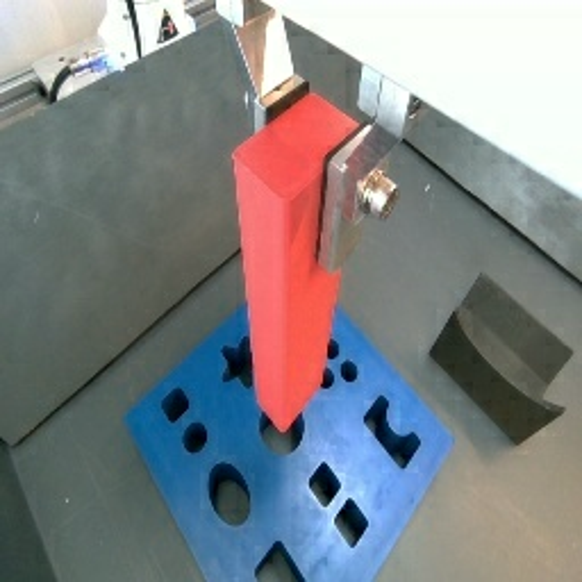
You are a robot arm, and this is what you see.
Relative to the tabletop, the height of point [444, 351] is 1 inch.
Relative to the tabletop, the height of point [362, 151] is 12 inches.
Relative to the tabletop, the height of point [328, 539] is 2 inches.
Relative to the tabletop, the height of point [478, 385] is 1 inch.
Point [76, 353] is 1 inch above the tabletop.
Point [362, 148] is 12 inches above the tabletop.
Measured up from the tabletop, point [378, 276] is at 0 inches.
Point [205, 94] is 5 inches above the tabletop.
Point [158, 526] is 0 inches above the tabletop.
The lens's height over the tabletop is 15 inches.
